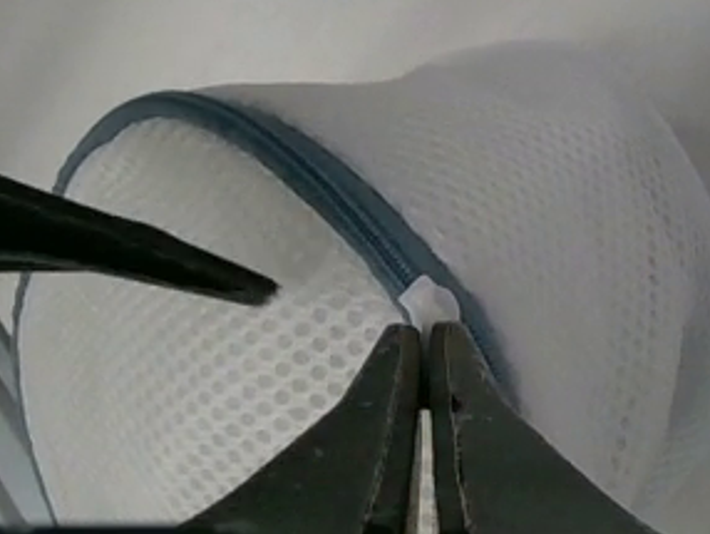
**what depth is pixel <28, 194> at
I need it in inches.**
5.1 in

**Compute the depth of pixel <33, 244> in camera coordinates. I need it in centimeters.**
13.1 cm

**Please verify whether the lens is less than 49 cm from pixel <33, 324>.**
yes

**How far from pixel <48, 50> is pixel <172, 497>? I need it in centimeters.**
34.1 cm

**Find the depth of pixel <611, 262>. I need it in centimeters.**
20.6 cm

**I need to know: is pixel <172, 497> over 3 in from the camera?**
yes

